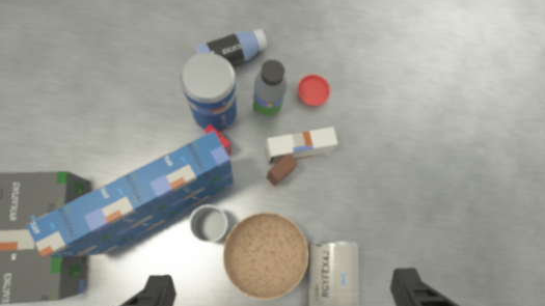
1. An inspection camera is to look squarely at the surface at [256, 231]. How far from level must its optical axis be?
51°.
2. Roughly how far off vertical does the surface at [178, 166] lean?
90°.
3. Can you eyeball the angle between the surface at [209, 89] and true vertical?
90°.
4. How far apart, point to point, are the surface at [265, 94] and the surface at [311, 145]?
9.6cm.
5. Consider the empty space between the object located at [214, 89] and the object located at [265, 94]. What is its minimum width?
2.6cm.
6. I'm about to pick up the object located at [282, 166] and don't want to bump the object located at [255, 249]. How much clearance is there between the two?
4.4cm.
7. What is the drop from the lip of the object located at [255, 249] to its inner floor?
5.1cm.
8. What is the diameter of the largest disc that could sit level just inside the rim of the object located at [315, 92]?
4.9cm.
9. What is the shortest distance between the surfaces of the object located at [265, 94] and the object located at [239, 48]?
5.4cm.
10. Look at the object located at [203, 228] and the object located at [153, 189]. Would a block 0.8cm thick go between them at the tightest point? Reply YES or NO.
YES.
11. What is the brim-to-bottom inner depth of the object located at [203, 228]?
5.1cm.
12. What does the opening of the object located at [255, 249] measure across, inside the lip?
10.9cm.
